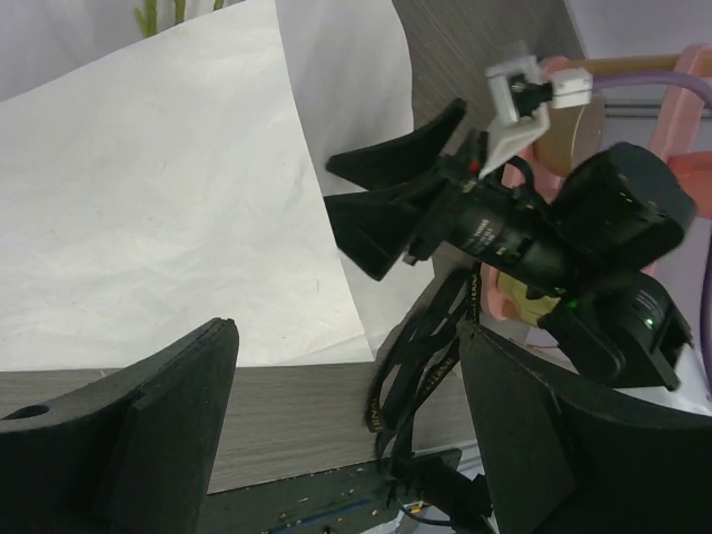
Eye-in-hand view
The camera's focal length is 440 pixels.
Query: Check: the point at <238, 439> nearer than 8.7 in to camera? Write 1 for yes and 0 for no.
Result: 0
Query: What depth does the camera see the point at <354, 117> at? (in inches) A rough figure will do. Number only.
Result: 15
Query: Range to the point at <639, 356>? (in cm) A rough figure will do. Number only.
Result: 28
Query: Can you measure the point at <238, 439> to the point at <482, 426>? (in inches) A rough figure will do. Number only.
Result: 13
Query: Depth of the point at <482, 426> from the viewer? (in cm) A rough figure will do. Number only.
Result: 12
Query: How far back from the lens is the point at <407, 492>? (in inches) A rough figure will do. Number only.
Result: 25
